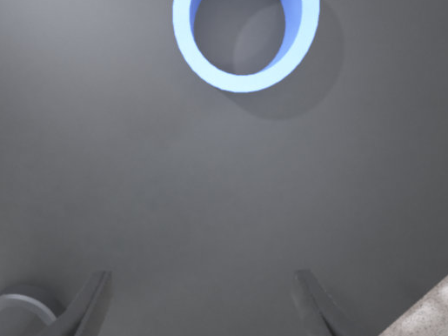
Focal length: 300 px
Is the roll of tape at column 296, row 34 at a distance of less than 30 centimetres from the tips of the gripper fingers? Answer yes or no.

Yes.

